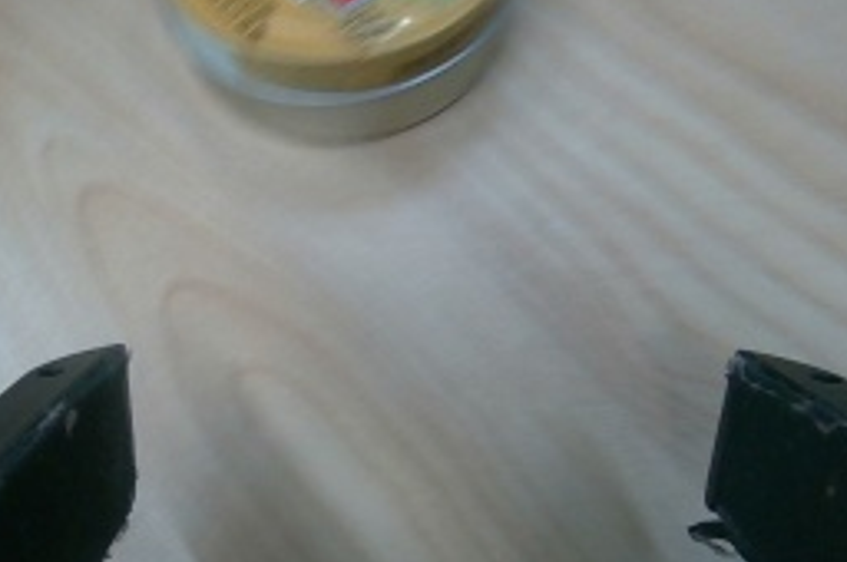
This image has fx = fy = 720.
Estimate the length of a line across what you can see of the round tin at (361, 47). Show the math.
Actual size ≈ 5.6 cm
Edge pixels: (190, 47), (491, 47)
Size in pixels = 491 - 190 = 301 px
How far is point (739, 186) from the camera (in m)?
0.134
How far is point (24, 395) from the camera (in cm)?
7.9
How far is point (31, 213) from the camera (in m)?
0.141
